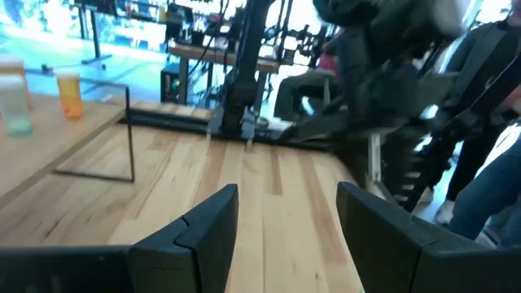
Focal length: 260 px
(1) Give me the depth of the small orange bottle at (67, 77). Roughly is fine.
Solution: I'd say 13 inches.
